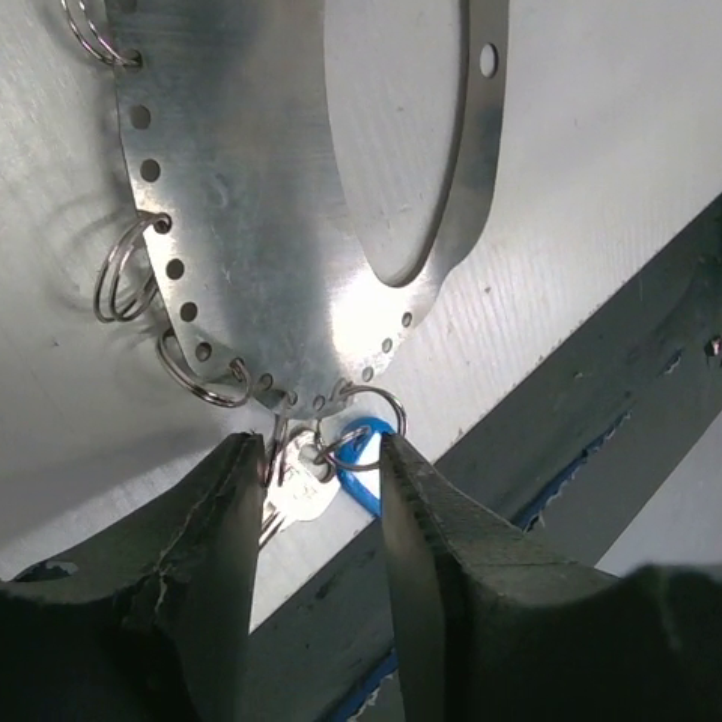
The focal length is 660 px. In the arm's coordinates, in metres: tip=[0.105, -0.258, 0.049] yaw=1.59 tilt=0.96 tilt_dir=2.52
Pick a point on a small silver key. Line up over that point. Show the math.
Small silver key: pixel (301, 492)
Spot straight below the gripper: (277, 431)
Error right in the image ≈ 0.011 m
Error up in the image ≈ -0.019 m
Image right, in the arm's axes = (cos(yaw), sin(yaw)) = (cos(1.59), sin(1.59)) = (-0.019, 1.000)
Image up, in the arm's axes = (-sin(yaw), cos(yaw)) = (-1.000, -0.019)
Move = error right * image right + error up * image up = 0.011 * (-0.019, 1.000) + (-0.019) * (-1.000, -0.019) = (0.019, 0.011) m
Target = tip + move = (0.105, -0.258) + (0.019, 0.011) = (0.124, -0.247) m
Length of the move = sqrt(0.019^2 + 0.011^2) = 0.022 m
Lined up before moving (within 0.02 m)? 0.022 >= 0.02, so no
